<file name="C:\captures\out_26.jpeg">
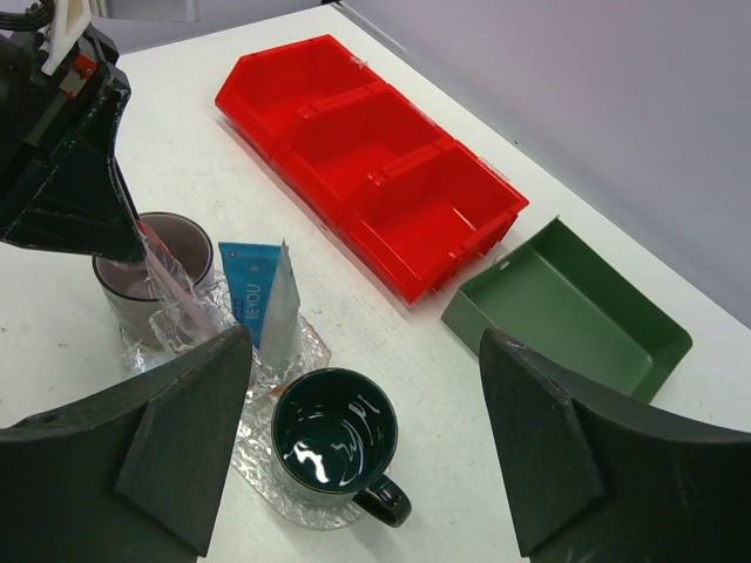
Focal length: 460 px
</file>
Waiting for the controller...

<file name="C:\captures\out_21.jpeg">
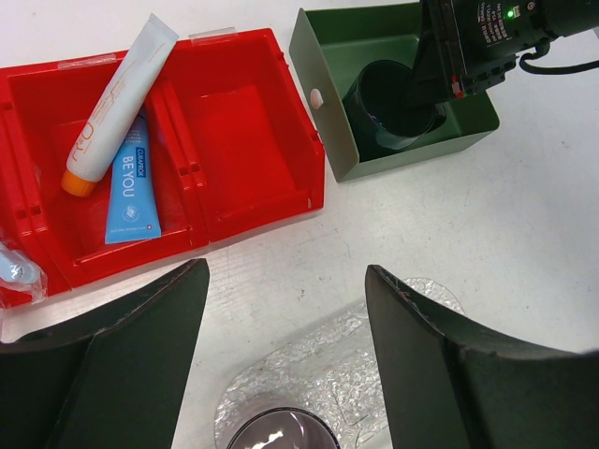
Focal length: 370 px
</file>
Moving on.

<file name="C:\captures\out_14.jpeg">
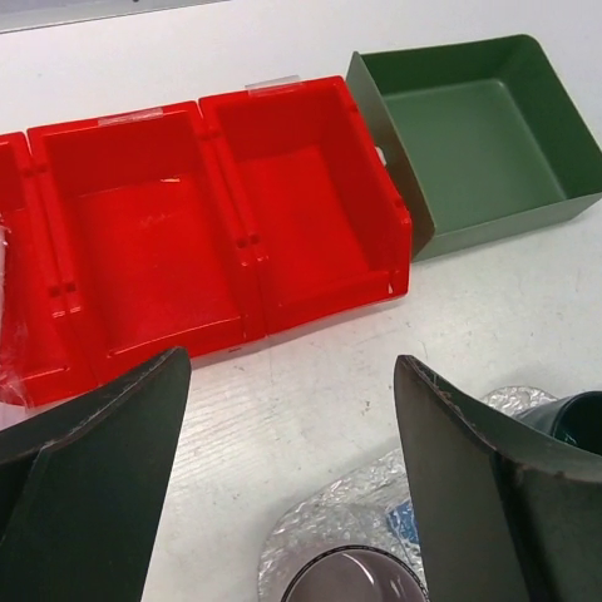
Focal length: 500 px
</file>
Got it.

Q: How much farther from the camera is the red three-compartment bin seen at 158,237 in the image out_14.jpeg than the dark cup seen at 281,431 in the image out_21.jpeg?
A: 0.129 meters.
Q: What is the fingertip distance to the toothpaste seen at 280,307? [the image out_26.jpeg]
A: 0.159 meters.
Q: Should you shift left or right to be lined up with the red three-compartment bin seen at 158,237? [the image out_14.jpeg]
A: Left.
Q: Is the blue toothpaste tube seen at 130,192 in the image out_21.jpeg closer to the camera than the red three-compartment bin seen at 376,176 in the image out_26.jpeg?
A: Yes.
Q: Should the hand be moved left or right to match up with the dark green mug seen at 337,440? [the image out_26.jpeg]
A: Left.
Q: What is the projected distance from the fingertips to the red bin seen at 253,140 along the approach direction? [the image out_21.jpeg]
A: 0.250 meters.
